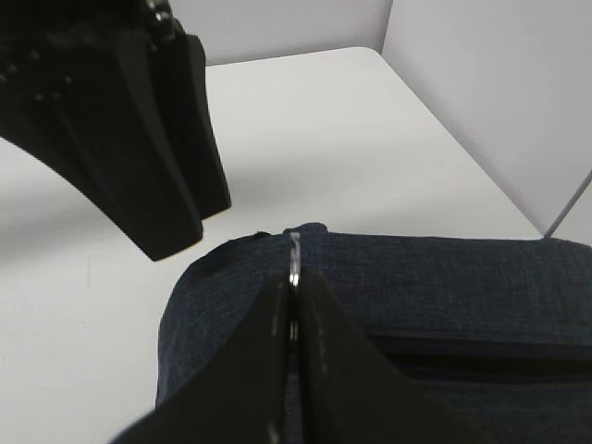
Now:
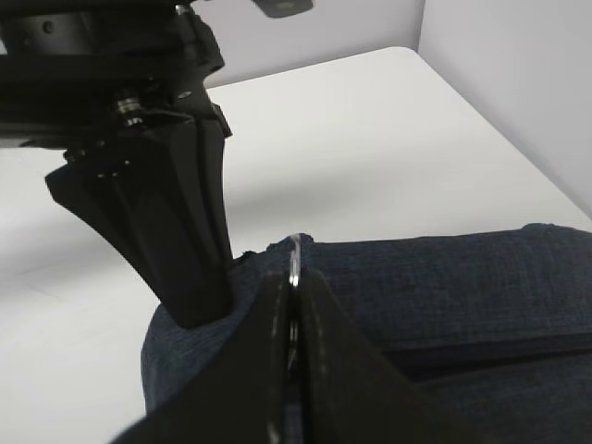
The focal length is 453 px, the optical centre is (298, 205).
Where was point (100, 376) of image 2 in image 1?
[20, 373]
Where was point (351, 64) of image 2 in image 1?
[314, 59]
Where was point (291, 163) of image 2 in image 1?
[248, 154]
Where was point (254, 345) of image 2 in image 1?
on the gripper
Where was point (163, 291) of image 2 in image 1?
moved
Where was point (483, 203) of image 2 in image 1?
[438, 207]
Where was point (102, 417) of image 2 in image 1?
[19, 419]
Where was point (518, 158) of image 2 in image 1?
[473, 165]
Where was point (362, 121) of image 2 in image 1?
[322, 117]
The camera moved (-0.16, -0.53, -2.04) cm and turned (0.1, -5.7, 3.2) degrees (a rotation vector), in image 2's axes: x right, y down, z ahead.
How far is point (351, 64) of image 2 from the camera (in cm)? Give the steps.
Match in image 1: (314, 59)
Lens distortion: small
Without the rotation = (314, 59) rotated by (-0.1, 5.7, -3.2) degrees = (351, 57)
Disparity in y = 57 − 64 = -7 px, too small to triangulate
Depth by eye ≈ 72.3 cm
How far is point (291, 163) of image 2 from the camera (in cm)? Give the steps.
Match in image 1: (248, 154)
Lens distortion: small
Without the rotation = (248, 154) rotated by (-0.1, 5.7, -3.2) degrees = (291, 157)
Disparity in y = 157 − 163 = -6 px, too small to triangulate
Depth by eye ≈ 56.7 cm
